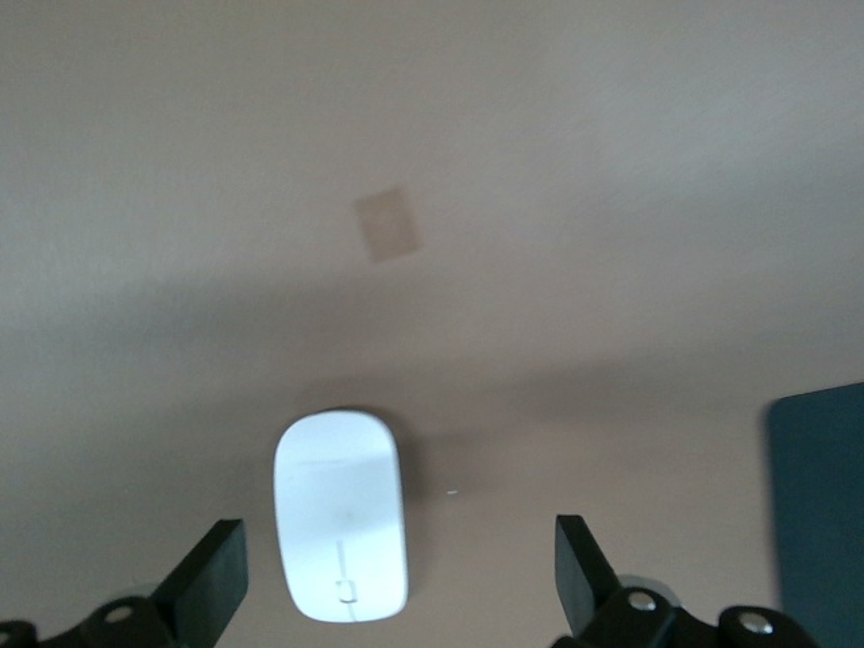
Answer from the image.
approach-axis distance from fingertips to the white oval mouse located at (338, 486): 9 cm
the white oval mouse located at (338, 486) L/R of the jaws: left
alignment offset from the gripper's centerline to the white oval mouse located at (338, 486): left: 4 cm, down: 2 cm
